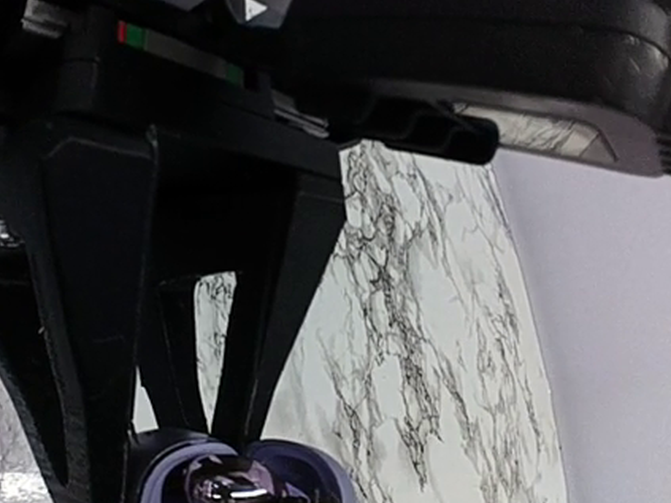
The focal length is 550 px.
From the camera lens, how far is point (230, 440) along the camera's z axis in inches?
4.33

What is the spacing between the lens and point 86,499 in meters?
0.083

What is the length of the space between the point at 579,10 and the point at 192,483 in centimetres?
9.3

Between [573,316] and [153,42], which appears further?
[573,316]

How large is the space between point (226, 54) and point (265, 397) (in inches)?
2.73

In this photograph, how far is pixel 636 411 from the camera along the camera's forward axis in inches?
24.73

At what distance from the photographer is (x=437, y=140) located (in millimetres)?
78

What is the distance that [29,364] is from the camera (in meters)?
0.097

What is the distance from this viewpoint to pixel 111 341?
8.0cm

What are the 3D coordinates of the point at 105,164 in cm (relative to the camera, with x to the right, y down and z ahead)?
(-3.3, -1.2, 7.2)

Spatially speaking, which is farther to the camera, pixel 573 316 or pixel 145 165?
pixel 573 316

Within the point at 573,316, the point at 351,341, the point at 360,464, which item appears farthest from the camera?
the point at 573,316

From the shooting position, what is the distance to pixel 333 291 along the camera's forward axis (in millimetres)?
445

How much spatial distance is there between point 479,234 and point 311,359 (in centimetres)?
34.7

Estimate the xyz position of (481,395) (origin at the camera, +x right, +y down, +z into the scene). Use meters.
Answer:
(0.158, 0.155, 0.561)

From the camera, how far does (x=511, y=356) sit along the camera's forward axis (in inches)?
24.96

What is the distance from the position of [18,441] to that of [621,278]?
2.258 feet

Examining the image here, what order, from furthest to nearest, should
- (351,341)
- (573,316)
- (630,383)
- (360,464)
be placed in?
(573,316) → (630,383) → (351,341) → (360,464)

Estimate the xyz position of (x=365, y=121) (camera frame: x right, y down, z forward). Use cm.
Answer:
(0.4, -1.8, 7.3)

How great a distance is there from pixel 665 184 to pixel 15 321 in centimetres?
72.7

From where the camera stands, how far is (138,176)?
0.077m

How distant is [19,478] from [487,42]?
28.8cm

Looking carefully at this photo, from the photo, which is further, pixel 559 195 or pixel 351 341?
pixel 559 195
